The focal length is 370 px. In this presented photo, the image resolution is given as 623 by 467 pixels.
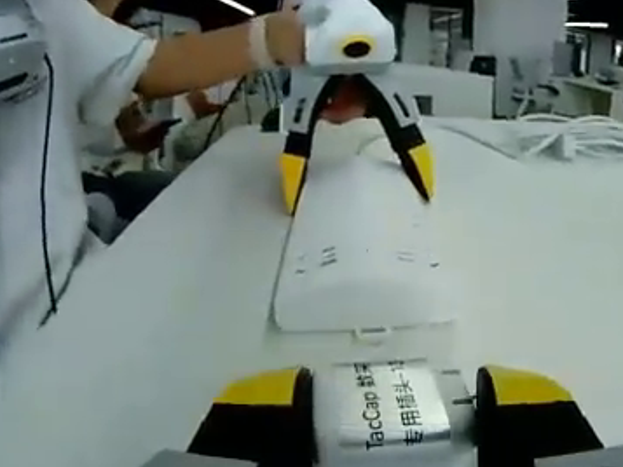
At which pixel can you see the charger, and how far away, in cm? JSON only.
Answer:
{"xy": [381, 412], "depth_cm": 8.6}

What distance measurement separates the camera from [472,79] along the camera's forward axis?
1941mm

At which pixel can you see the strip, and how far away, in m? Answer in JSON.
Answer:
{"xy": [360, 276], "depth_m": 0.175}

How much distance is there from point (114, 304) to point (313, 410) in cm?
18.3

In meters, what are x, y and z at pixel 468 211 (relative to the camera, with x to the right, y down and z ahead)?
(0.133, -0.018, 0.293)

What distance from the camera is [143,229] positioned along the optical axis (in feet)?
1.04

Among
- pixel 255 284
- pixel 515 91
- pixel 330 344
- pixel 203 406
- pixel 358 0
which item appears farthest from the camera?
pixel 515 91

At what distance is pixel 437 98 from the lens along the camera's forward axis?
6.673 feet

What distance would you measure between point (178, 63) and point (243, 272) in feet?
1.09

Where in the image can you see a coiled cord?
(571, 138)

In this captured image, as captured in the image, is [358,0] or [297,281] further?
[358,0]

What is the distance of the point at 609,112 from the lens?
2187 mm

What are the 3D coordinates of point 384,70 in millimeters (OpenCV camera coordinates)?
(64, -153, 317)

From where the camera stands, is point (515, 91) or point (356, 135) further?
point (515, 91)

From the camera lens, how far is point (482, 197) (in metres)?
0.32

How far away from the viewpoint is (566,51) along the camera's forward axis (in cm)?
303.2

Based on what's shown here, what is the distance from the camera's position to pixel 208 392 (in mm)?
154

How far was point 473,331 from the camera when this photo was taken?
0.553 ft

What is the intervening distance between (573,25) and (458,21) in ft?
6.16

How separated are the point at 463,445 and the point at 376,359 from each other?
0.265 ft
